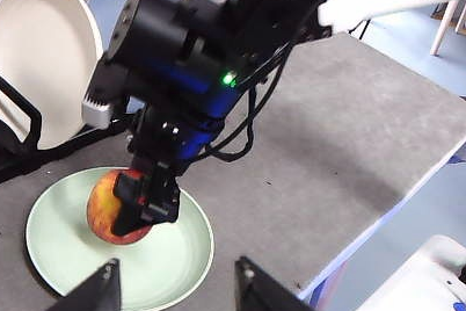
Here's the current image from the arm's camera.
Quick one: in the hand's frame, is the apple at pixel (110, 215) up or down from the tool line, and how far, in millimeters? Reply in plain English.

The TCP, moving up or down in gripper coordinates to center on the apple at pixel (110, 215), needs to go 150 millimeters down.

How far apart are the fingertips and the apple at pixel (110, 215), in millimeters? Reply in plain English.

The separation between the fingertips and the apple at pixel (110, 215) measures 394 millimeters.

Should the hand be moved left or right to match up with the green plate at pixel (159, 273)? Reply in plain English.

To reach the green plate at pixel (159, 273), the hand has to go left.

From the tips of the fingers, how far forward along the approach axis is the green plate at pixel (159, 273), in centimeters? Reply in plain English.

Looking down the gripper's axis, the fingertips are behind the green plate at pixel (159, 273) by 37.6 centimeters.

